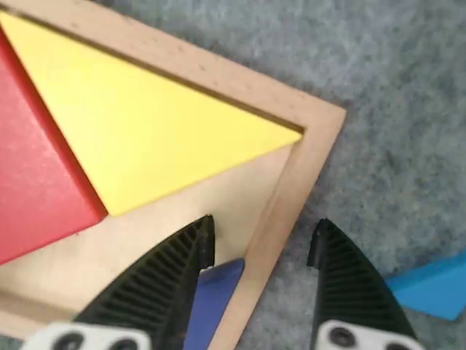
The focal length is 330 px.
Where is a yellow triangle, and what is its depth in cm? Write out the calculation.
Pixel: (146, 135)
Edges: (99, 196), (151, 72)
Size in pixels = √((151 - 99)² + (196 - 72)²) = 134 px
True size ≈ 4.7 cm
Distance = focal length · true size / size in pixels = 330 · 4.7 / 134 = 11.6 cm
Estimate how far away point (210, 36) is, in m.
0.11
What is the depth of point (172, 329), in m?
0.09
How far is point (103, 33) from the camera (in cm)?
10.1
